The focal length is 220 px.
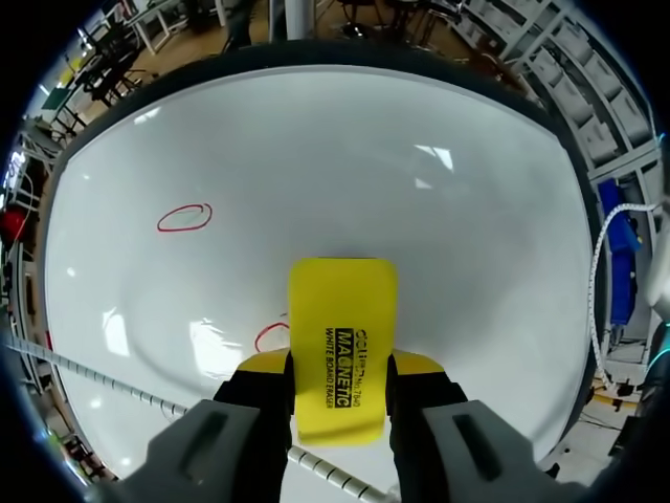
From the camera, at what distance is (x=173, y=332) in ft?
0.38

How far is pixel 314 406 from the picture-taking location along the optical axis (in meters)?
0.09

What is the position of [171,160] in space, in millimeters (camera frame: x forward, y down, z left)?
(132, -81, 143)

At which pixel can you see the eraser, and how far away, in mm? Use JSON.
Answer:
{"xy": [344, 355], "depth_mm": 87}

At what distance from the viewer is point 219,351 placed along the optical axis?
119 millimetres

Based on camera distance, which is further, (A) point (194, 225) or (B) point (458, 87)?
(B) point (458, 87)

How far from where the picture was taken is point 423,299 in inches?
5.28

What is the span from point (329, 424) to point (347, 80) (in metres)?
0.25

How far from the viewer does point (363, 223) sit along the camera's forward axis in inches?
5.40

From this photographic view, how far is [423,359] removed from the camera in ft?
0.28

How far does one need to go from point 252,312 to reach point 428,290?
11.2 centimetres

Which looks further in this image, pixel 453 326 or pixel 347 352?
pixel 453 326

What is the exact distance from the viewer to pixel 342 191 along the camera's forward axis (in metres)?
0.14

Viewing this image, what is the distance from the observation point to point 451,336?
13.3 cm

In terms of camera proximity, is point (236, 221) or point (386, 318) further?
point (236, 221)

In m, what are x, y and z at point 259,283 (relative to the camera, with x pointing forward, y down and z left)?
(0.127, 0.016, 0.050)

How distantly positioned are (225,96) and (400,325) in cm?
23.8

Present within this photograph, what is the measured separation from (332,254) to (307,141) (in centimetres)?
8.3
